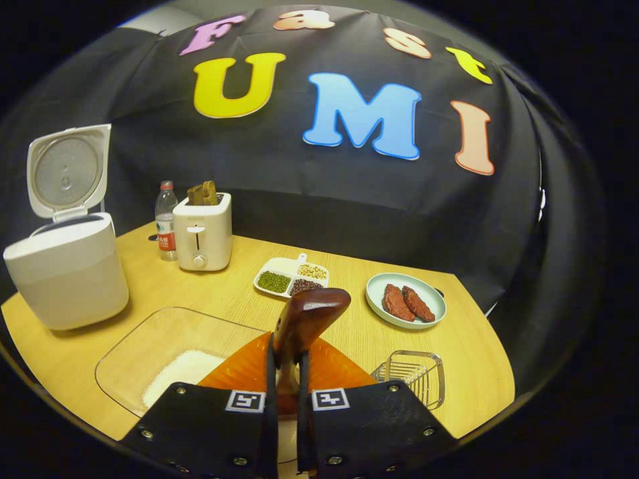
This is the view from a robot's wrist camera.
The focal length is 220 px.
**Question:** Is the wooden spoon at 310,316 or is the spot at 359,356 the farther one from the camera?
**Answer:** the spot at 359,356

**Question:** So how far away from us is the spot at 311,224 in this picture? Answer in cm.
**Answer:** 67.5 centimetres

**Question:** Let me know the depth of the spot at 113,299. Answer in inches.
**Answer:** 8.5 inches

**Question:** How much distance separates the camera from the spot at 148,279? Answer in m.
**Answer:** 0.374 metres

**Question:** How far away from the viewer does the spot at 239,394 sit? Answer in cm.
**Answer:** 5.8 centimetres

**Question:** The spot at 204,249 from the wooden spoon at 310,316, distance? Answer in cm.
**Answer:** 42.9 centimetres

